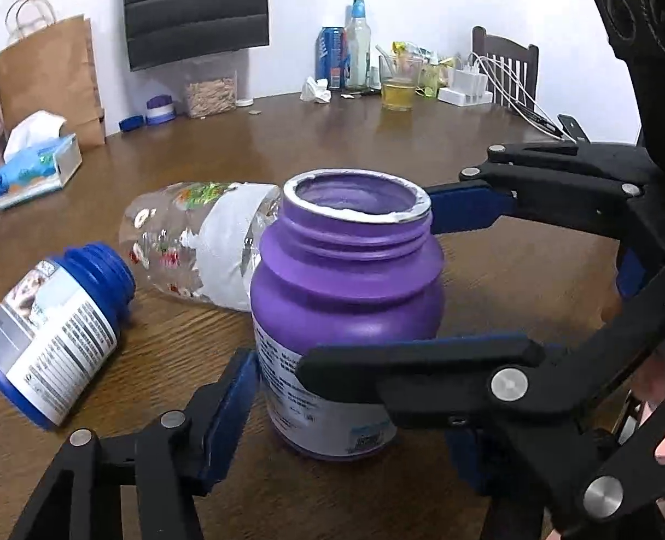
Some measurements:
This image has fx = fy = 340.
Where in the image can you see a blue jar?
(53, 335)
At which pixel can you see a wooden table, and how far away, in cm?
(289, 160), 36.7cm
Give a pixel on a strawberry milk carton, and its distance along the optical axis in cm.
not in the image
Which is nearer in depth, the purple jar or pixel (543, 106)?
purple jar
